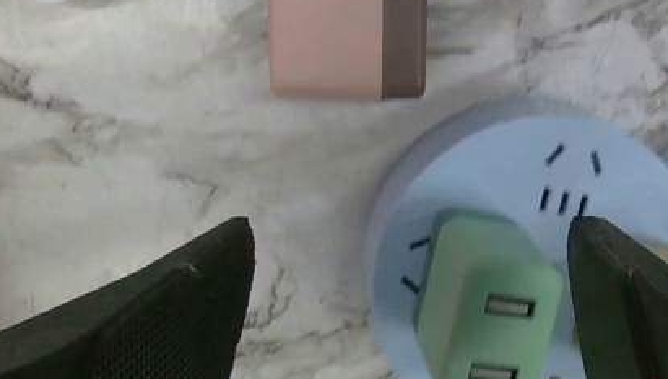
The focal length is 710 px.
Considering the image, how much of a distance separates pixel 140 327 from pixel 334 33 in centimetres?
11.9

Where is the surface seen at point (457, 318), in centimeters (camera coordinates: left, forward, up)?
(-3.0, 16.9, -3.1)

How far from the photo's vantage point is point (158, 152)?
0.232 m

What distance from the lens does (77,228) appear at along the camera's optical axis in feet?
0.778

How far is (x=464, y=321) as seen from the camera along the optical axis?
168 millimetres

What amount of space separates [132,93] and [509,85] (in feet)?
0.392

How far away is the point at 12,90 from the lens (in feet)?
0.741

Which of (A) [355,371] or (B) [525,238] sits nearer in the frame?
(B) [525,238]

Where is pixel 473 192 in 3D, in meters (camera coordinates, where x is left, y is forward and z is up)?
(-0.042, 0.207, -0.001)

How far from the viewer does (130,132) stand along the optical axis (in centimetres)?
23.0

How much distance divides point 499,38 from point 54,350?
0.176m

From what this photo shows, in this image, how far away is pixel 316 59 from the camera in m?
0.199

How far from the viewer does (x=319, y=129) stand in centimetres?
23.1

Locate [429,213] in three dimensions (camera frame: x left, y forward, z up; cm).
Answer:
(-2.9, 20.8, -0.7)

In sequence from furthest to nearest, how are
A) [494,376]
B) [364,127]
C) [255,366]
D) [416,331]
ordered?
[255,366] → [364,127] → [416,331] → [494,376]

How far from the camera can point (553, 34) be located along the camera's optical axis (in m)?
0.224

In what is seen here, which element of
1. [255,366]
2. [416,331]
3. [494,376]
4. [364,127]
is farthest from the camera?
[255,366]

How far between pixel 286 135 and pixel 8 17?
87 mm

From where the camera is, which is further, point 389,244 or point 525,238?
point 389,244

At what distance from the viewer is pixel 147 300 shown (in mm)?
102

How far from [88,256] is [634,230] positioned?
0.173m

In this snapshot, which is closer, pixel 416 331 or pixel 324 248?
pixel 416 331
